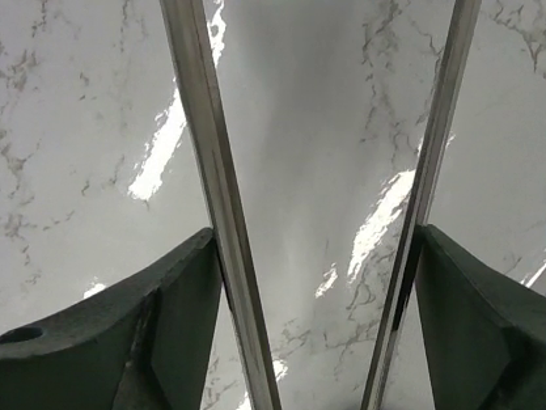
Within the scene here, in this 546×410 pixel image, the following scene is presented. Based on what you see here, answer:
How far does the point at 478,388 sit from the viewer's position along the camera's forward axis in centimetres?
9.4

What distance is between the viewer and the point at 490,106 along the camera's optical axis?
0.163m

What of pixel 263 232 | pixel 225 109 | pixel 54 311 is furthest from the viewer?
pixel 54 311

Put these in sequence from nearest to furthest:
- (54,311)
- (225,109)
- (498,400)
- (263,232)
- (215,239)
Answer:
1. (498,400)
2. (215,239)
3. (225,109)
4. (263,232)
5. (54,311)

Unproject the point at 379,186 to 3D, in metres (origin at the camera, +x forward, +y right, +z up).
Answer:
(0.179, 0.038, 0.007)

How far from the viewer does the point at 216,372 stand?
0.741ft

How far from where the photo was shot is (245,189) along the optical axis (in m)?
0.185

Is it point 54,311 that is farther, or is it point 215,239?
point 54,311

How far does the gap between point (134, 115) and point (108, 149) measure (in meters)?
0.016

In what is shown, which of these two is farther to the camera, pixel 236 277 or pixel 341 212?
pixel 341 212

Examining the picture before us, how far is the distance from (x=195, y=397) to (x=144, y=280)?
0.128 feet

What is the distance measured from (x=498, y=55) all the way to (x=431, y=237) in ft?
0.221

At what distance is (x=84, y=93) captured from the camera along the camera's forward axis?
174 mm

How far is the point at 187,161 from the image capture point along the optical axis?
18.2cm

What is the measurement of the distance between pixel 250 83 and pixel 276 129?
0.018 meters

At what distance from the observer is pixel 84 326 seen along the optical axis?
0.083m

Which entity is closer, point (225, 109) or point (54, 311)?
point (225, 109)

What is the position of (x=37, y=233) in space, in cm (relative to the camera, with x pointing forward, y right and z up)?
(20.1, -8.8, -1.1)

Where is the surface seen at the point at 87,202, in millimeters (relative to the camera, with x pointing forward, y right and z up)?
(193, -67, 1)

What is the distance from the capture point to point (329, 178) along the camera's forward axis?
0.180 m

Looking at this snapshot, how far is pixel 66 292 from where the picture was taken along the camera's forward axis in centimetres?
21.3

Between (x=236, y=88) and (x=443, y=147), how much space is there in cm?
7.3

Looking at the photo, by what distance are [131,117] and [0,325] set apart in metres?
0.112
